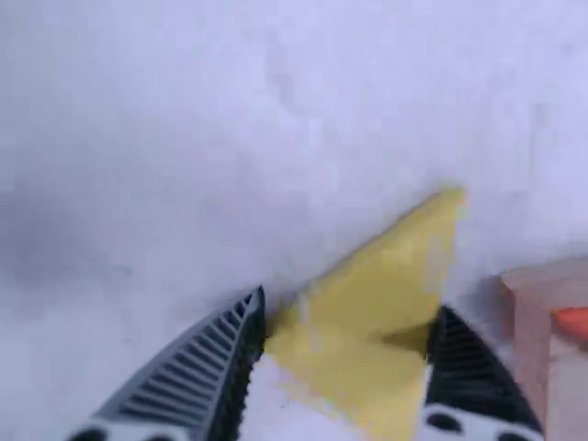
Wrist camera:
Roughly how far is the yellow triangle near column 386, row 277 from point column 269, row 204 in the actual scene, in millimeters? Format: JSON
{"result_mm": 35}
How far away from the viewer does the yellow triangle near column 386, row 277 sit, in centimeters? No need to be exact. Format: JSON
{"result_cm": 10}
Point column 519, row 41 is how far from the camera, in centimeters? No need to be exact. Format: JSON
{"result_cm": 8}
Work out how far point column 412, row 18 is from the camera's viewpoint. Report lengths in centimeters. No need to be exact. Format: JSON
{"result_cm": 8}
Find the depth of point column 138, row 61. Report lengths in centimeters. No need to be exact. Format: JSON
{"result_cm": 9}
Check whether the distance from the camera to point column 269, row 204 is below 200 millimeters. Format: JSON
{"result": true}
